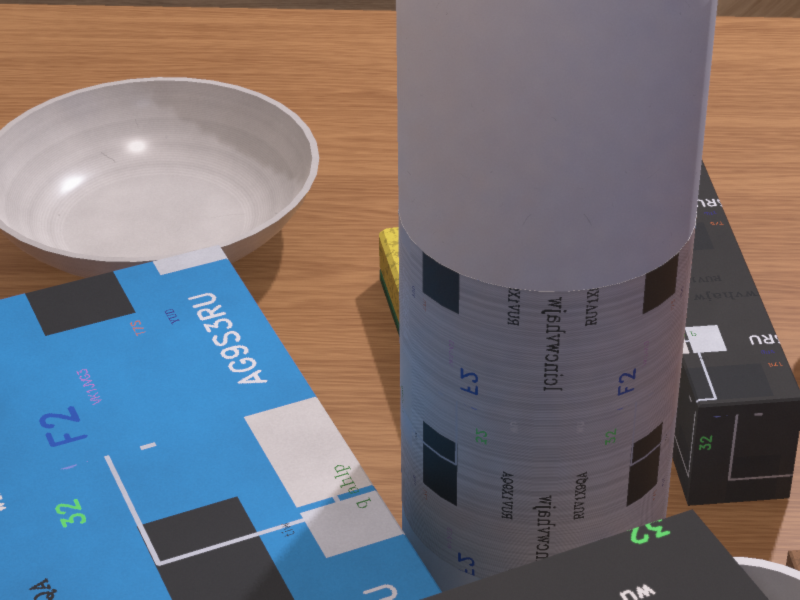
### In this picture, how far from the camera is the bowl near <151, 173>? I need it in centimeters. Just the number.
85.8

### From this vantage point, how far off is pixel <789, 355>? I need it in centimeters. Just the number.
75.4

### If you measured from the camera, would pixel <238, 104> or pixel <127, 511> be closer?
pixel <127, 511>

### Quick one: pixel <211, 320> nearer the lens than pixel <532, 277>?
No.

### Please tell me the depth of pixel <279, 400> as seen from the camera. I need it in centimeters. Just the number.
63.3

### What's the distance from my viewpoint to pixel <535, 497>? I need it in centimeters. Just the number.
57.3

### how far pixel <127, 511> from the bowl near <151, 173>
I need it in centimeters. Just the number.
29.6

